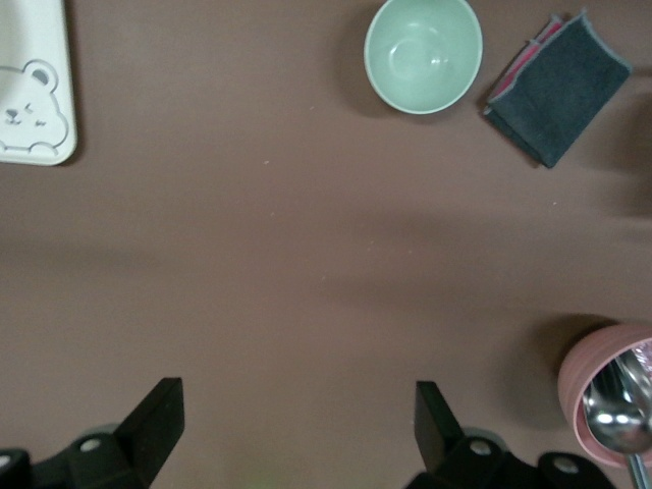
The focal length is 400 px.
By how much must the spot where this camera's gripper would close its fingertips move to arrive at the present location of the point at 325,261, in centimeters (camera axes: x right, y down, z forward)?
(0.7, -4.0, 34.7)

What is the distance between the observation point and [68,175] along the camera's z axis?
463mm

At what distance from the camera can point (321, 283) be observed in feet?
1.70

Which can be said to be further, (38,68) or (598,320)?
(598,320)

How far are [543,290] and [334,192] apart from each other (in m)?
0.32

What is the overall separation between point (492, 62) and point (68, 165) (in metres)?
0.51

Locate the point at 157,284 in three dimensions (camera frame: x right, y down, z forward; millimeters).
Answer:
(-221, 50, 508)

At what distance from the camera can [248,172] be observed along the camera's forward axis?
1.552 ft

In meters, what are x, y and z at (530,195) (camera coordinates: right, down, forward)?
(0.257, -0.065, 0.500)

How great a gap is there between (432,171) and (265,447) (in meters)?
0.47

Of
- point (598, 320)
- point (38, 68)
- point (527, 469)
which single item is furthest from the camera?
point (598, 320)

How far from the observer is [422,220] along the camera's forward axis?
1.647 ft

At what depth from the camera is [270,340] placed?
54.0 centimetres

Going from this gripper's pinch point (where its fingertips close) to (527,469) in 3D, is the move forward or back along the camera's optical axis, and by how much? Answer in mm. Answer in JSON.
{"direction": "back", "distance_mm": 61}

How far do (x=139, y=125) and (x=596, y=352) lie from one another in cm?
61.7

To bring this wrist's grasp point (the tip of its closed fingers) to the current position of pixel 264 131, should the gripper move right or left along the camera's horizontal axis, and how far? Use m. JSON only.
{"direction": "left", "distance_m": 0.064}

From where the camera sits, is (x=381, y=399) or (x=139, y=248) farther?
(x=381, y=399)

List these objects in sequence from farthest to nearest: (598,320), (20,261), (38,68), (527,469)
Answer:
(598,320), (20,261), (38,68), (527,469)

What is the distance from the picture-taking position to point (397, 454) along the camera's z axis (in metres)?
0.61

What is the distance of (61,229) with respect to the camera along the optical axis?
481 millimetres

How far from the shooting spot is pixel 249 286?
51.5cm

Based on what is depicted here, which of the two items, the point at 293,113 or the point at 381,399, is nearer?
the point at 293,113

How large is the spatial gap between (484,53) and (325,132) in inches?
8.01

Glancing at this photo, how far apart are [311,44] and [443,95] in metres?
0.16

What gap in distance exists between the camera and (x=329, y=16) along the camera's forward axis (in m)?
0.43

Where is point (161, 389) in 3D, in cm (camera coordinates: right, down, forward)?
(-5.9, 5.0, 13.7)

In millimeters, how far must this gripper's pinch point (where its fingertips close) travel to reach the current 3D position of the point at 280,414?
455
